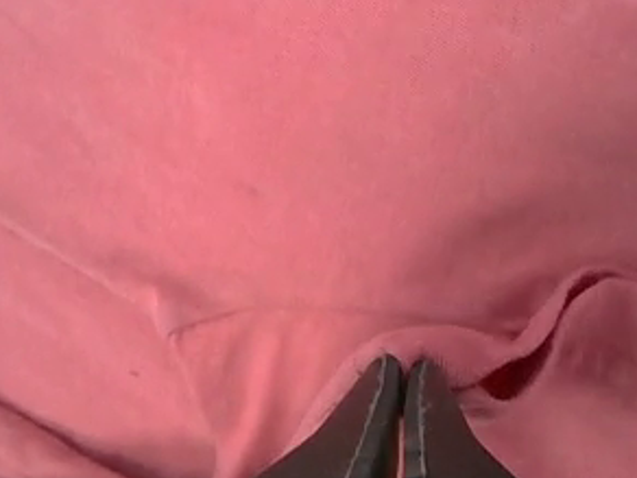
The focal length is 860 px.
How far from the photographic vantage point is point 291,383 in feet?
0.67

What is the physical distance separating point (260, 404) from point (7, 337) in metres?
0.10

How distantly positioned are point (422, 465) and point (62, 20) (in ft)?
0.54

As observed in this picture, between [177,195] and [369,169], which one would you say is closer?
[369,169]

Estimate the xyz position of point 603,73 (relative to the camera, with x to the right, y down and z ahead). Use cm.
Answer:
(5.1, -3.0, 14.9)

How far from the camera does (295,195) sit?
0.628ft

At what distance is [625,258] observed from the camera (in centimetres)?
15.9

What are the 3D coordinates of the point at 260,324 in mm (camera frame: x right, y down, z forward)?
(-13, 20, 205)

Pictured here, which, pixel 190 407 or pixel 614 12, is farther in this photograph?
pixel 190 407

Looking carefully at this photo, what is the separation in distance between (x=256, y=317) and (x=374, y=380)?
77 mm

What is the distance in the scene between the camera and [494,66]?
16.1 cm

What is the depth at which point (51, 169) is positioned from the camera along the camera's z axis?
23.4cm

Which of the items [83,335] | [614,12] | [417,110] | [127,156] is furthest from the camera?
[83,335]

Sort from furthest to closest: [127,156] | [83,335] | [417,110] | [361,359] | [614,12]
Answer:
[83,335], [127,156], [361,359], [417,110], [614,12]

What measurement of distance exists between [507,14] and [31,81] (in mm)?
129

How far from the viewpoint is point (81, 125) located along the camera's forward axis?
22.4 cm

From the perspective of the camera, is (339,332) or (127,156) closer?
(339,332)

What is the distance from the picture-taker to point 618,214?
15.6 cm

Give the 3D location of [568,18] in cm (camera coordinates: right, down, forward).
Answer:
(4.5, -3.9, 15.0)

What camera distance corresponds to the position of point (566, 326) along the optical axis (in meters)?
0.16

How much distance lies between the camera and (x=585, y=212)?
0.521 feet

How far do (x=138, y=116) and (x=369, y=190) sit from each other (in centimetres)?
6.4

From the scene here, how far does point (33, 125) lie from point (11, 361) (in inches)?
3.04
